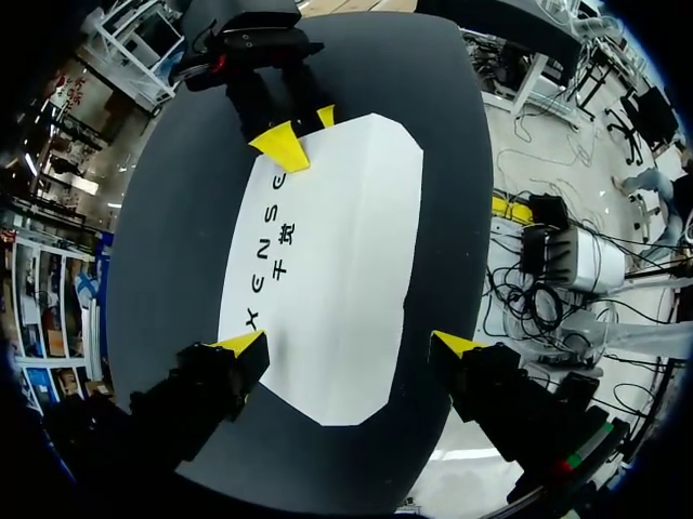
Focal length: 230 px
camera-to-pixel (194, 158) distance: 28.2 centimeters
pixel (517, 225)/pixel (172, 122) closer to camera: pixel (172, 122)
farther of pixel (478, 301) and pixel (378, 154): pixel (478, 301)
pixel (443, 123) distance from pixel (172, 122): 53.3 centimeters
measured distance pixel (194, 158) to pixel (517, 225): 111.1 centimeters
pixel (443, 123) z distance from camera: 21.6 centimeters
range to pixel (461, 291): 18.8 centimeters
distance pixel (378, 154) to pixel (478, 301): 15.7 centimeters
